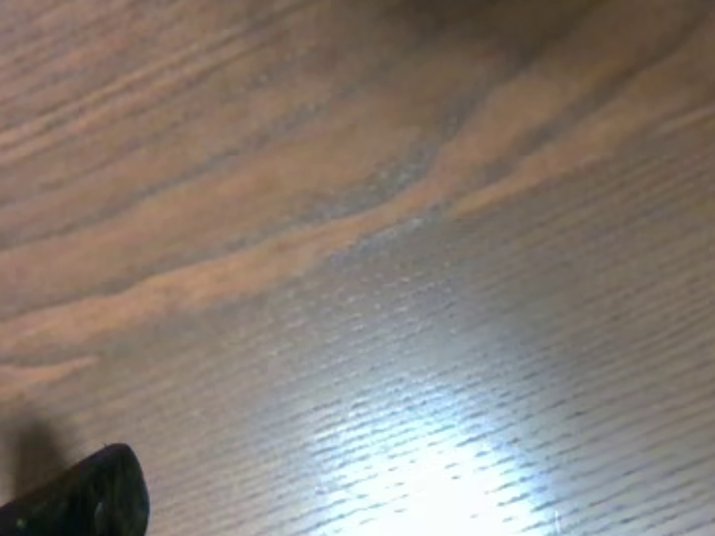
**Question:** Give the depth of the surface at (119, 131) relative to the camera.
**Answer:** 23.5 centimetres

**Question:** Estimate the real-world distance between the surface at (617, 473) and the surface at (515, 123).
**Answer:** 12.7 centimetres

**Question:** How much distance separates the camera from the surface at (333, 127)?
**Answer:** 21.9 centimetres

